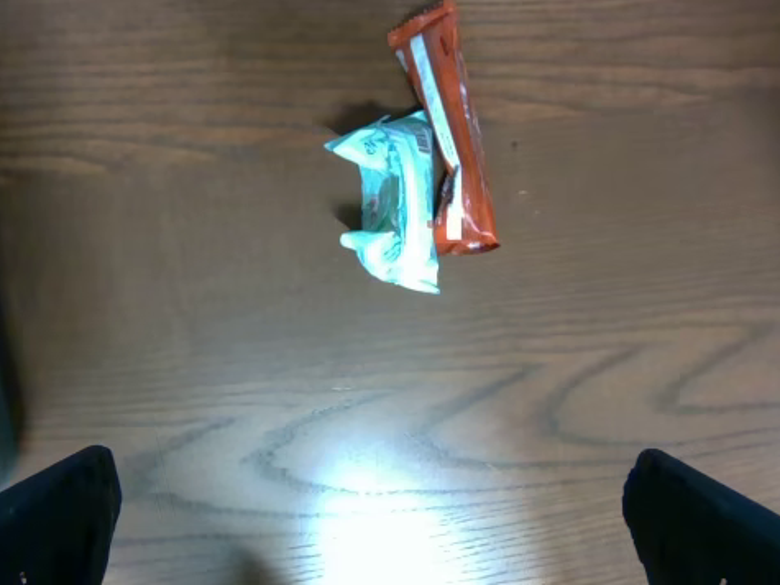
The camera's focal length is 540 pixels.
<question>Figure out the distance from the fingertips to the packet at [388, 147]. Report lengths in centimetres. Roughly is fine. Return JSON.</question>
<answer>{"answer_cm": 27}</answer>
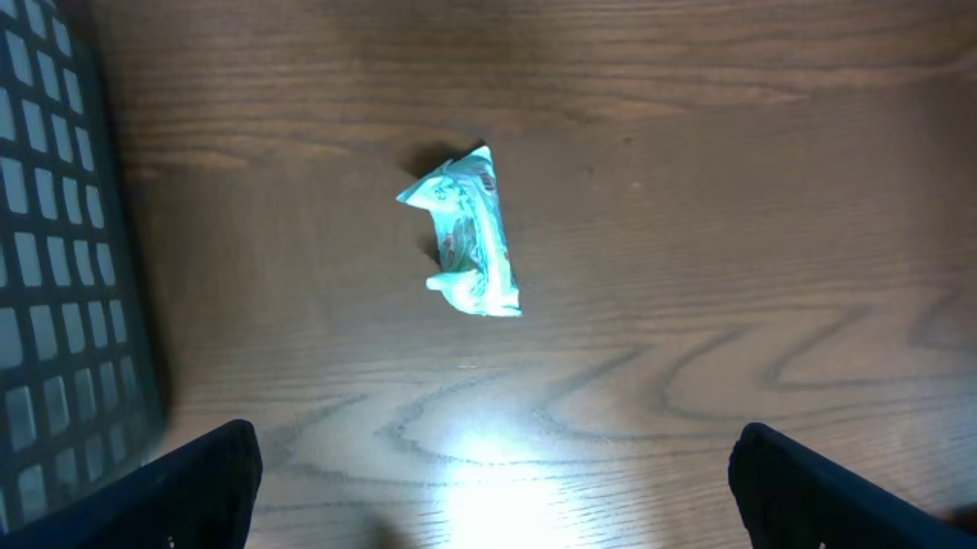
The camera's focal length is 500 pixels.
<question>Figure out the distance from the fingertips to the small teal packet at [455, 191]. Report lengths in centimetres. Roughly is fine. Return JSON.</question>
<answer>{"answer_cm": 29}</answer>
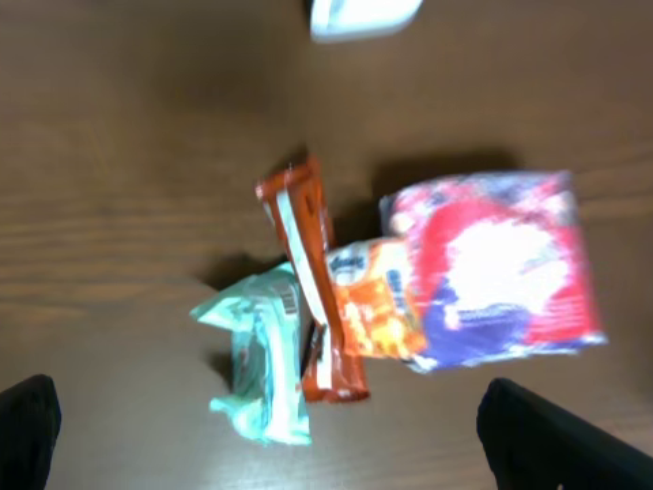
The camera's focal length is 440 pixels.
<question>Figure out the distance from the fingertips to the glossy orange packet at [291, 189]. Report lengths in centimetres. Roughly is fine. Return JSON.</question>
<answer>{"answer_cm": 23}</answer>
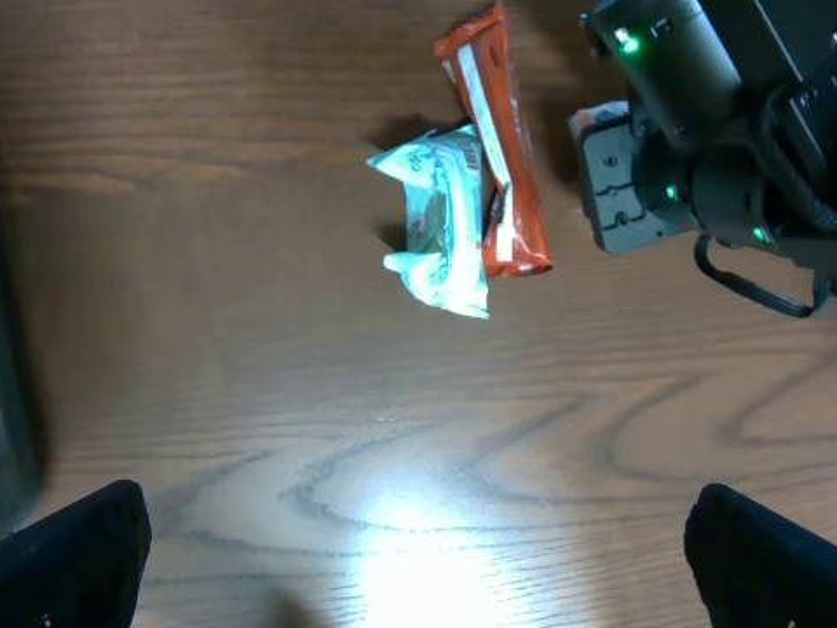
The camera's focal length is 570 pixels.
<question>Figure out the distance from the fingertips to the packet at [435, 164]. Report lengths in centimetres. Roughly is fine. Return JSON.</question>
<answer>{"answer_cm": 27}</answer>
